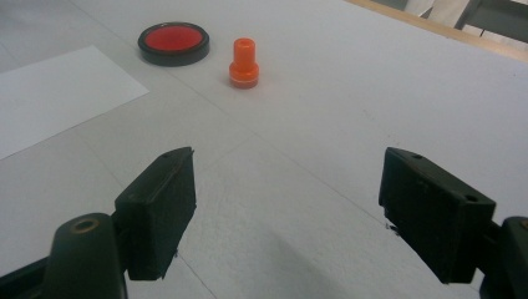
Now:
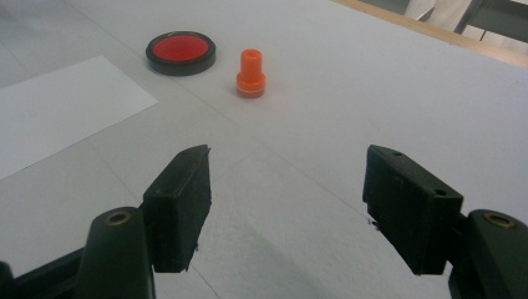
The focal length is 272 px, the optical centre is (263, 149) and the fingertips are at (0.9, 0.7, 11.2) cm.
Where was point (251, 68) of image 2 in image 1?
[244, 57]
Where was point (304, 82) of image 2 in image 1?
[299, 73]
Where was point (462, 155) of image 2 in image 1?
[460, 146]
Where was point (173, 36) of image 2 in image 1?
[166, 27]
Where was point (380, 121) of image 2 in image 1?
[376, 112]
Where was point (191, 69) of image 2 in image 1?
[183, 59]
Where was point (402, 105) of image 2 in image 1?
[399, 96]
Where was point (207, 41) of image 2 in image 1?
[201, 32]
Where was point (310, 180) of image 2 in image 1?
[303, 170]
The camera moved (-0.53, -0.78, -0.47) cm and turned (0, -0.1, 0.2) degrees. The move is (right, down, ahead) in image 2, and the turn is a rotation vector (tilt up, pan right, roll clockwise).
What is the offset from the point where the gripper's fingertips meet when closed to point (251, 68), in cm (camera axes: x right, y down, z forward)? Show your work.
In image 1: (244, 57)
Lens distortion: small
Corrected for the turn = (244, 57) rotated by (0, 0.1, -0.2) degrees = (244, 57)
Shift in y = 57 - 68 = -11 px
Pixels from centre = 57 - 149 = -92 px
Depth = (focal length · move down - pixels from centre · move ahead) / shift = (272 · (-0.78) - (-92) · (-0.47)) / (-11) = (-212.16 - 43.24) / (-11) = -255.4 / (-11) = 23.2 cm
Right of the camera = (x - centre x) · depth / focal length = (251 - 263) · 23.2 / 272 = -1.0 cm
Down from the camera = (y - centre y) · depth / focal length = (68 - 149) · 23.2 / 272 = -6.9 cm
From the fingertips = (right, down, depth) - fingertips = (-1.0, -6.9, 23.2) - (0.9, 0.7, 11.2) = (-1.9, -7.6, 12.0) cm
Would the fingertips close on that exact spot? no
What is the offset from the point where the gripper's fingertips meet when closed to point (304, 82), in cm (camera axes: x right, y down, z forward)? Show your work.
In image 1: (299, 73)
Lens distortion: small
Corrected for the turn = (299, 73) rotated by (0, 0.1, -0.2) degrees = (299, 73)
Shift in y = 73 - 82 = -9 px, too small to triangulate
Estimated depth ≈ 26.5 cm
Right of the camera = (x - centre x) · depth / focal length = (304 - 263) · 26.5 / 272 = 4.0 cm
Down from the camera = (y - centre y) · depth / focal length = (82 - 149) · 26.5 / 272 = -6.5 cm
From the fingertips = (right, down, depth) - fingertips = (4.0, -6.5, 26.5) - (0.9, 0.7, 11.2) = (3.1, -7.2, 15.3) cm
Would the fingertips close on that exact spot? no
